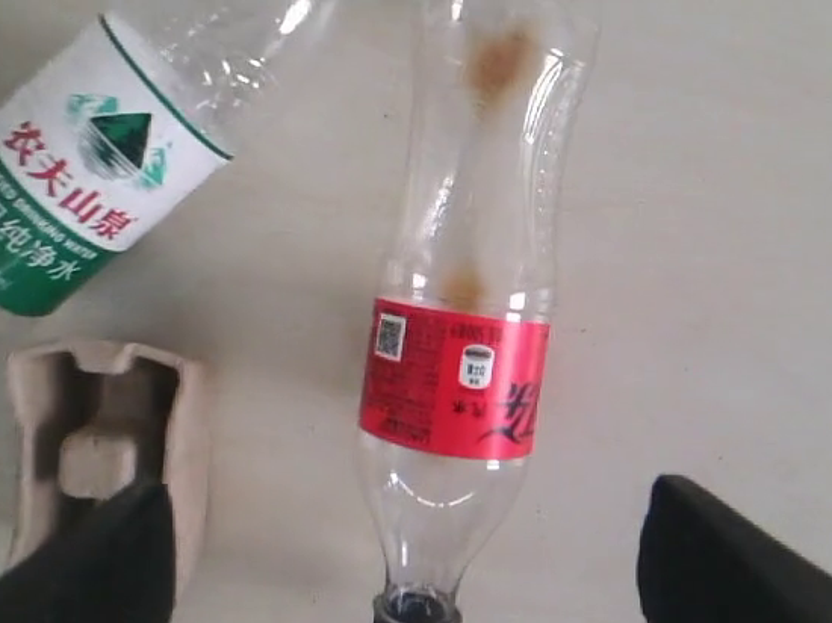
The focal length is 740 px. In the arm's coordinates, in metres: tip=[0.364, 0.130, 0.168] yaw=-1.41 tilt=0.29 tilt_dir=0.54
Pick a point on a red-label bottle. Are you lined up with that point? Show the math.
Red-label bottle: at (453, 393)
Spot straight below the gripper: (442, 404)
Error right in the image ≈ 0.002 m
Error up in the image ≈ 0.003 m
Image right, in the arm's axes = (cos(yaw), sin(yaw)) = (cos(-1.41), sin(-1.41)) = (0.160, -0.987)
Image up, in the arm's axes = (-sin(yaw), cos(yaw)) = (0.987, 0.160)
Move = error right × image right + error up × image up = 0.002 × (0.160, -0.987) + 0.003 × (0.987, 0.160) = (0.003, -0.001) m
Goal = tip + move = (0.364, 0.130) + (0.003, -0.001) = (0.367, 0.129) m
Distance to move = √(0.003² + (-0.001)²) = 0.003 m
Lined up (within 0.02 m)? 0.003 < 0.02, so yes
